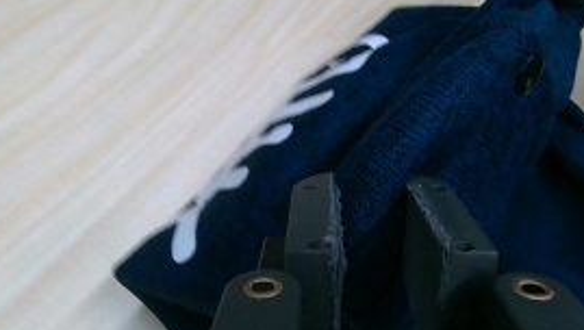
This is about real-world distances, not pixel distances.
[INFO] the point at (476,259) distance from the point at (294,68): 0.213 meters
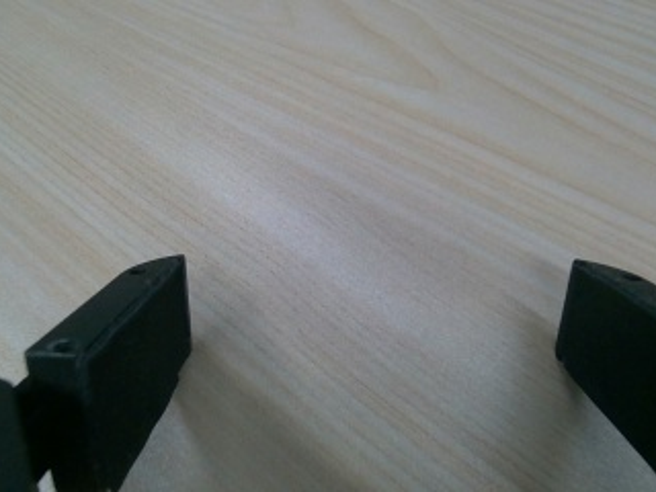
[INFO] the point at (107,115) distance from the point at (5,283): 0.057 meters
